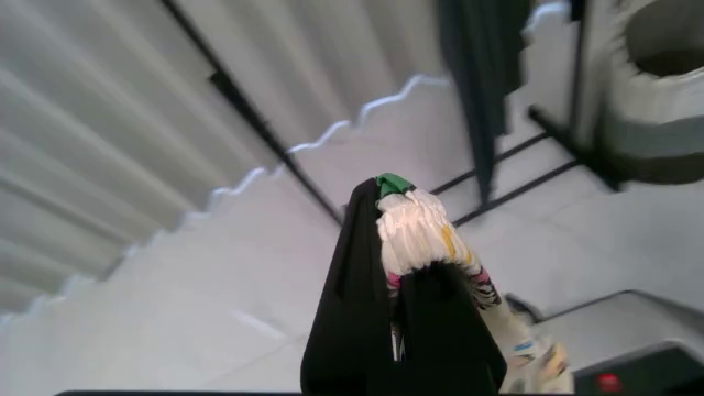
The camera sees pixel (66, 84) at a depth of 44 in.
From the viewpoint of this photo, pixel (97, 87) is 45 in away.
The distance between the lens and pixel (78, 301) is 63 in.
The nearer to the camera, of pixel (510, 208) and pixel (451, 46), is pixel (451, 46).
